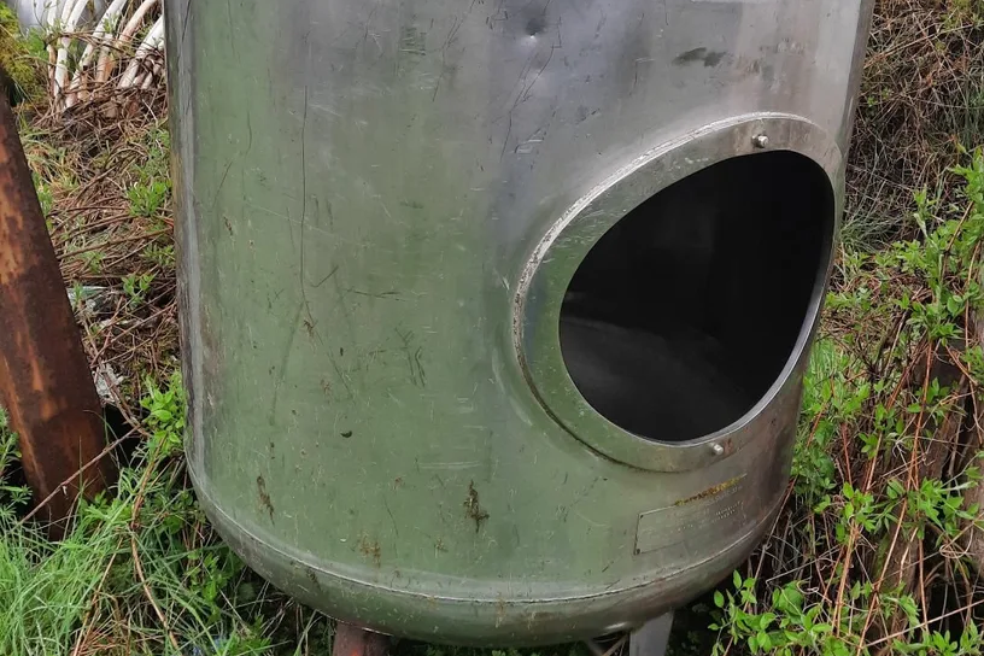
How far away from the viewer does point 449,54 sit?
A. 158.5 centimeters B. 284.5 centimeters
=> A. 158.5 centimeters
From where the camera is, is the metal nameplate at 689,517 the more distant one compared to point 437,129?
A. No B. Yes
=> B. Yes
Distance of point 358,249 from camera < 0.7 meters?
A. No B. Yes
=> A. No
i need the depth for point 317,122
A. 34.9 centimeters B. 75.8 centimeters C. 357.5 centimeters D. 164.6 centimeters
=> D. 164.6 centimeters
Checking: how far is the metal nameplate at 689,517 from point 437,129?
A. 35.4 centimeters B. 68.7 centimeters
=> B. 68.7 centimeters
